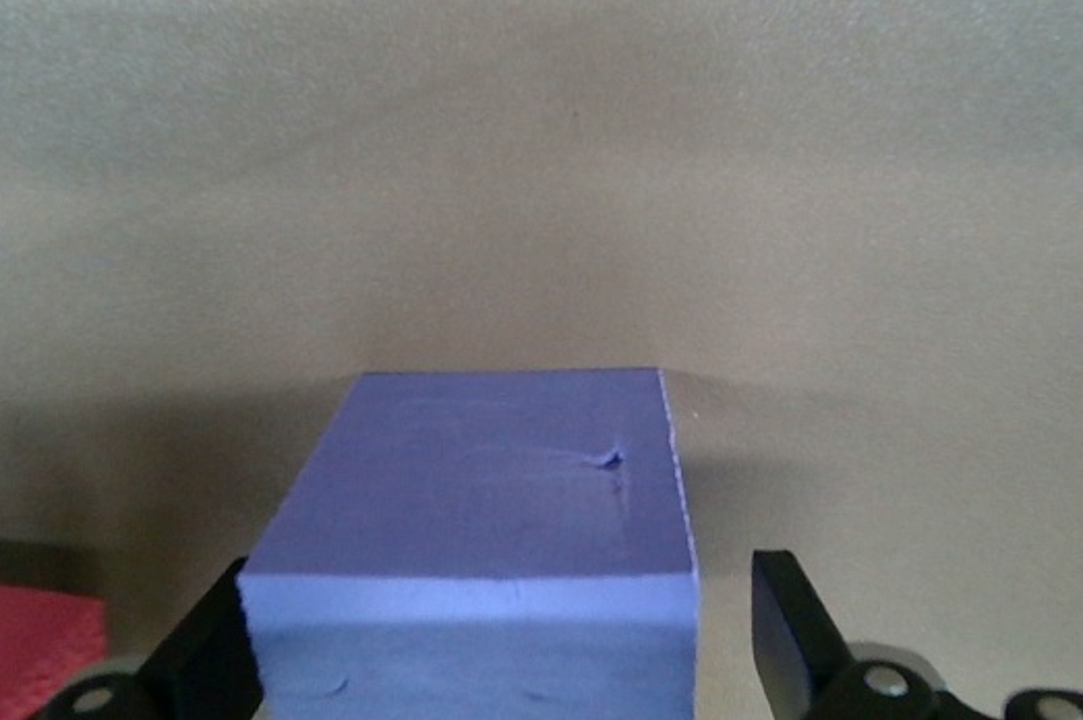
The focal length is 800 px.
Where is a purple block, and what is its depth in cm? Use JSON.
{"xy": [493, 574], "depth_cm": 9.9}
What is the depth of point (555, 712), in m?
0.104
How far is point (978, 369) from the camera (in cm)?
15.3
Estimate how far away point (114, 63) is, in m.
0.138
